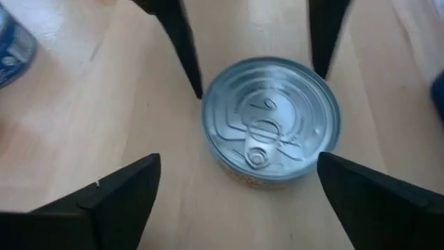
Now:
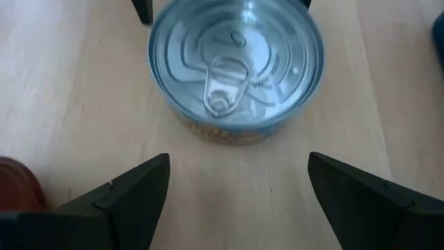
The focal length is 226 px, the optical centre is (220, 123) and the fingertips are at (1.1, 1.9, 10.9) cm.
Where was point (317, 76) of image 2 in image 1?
[336, 135]
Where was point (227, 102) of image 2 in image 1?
[263, 156]
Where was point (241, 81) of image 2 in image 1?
[273, 139]
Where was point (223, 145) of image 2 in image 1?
[254, 191]
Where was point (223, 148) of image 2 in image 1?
[255, 194]
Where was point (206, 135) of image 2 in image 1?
[244, 181]
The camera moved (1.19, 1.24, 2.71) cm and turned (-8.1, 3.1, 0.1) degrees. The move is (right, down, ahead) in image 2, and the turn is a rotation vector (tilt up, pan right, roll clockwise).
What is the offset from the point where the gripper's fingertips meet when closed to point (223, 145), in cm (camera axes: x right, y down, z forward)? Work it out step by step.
In image 1: (254, 191)
Lens distortion: small
Corrected for the turn = (254, 191) rotated by (8.1, -3.1, -0.1) degrees = (241, 157)
Disparity in x = 241 - 223 = 18 px
Pixels from centre = 241 - 220 = 21 px
Depth = (focal length * move right - pixels from centre * move ahead) / disparity = (226 * 1.19 - 21 * 2.71) / 18 = (268.94 - 56.91) / 18 = 212.03 / 18 = 11.8 cm
Right of the camera = (x - centre x) * depth / focal length = (223 - 220) * 11.8 / 226 = 0.2 cm
Down from the camera = (y - centre y) * depth / focal length = (145 - 123) * 11.8 / 226 = 1.1 cm
From the fingertips = (right, down, depth) - fingertips = (0.2, 1.1, 11.8) - (1.1, 1.9, 10.9) = (-0.9, -0.8, 0.9) cm
Is that point where the fingertips would close? maybe
